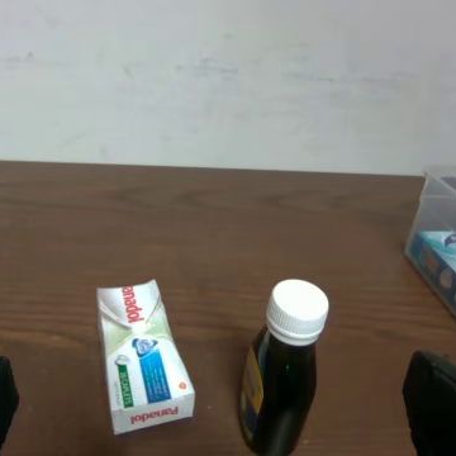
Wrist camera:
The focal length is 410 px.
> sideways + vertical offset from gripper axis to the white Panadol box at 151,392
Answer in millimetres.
29 to the left / 125 down
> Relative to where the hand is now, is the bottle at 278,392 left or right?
right
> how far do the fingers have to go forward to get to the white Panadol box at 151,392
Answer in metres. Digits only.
0.11
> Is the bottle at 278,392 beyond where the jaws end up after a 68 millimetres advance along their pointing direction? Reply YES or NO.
YES
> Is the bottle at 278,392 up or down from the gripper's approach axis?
down
